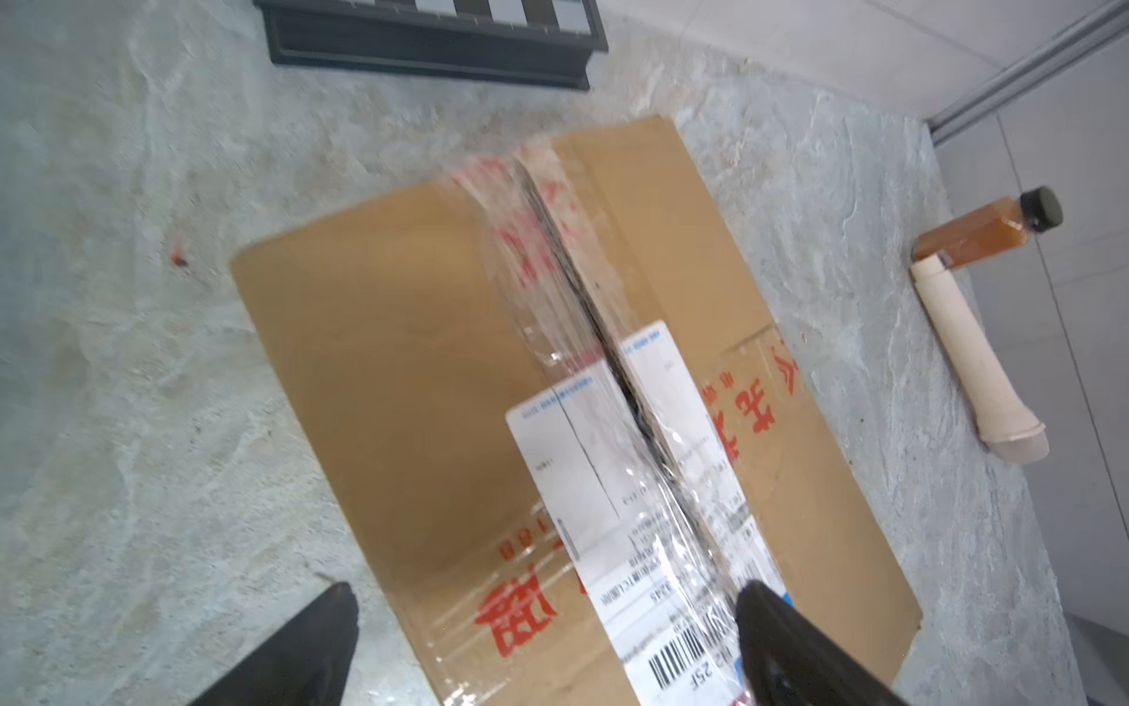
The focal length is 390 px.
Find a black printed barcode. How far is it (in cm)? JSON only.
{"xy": [684, 650], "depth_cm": 14.9}
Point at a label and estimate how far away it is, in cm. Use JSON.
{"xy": [574, 430], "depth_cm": 14.8}
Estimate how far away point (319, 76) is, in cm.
27.7
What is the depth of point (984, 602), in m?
0.413
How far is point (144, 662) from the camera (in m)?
0.193
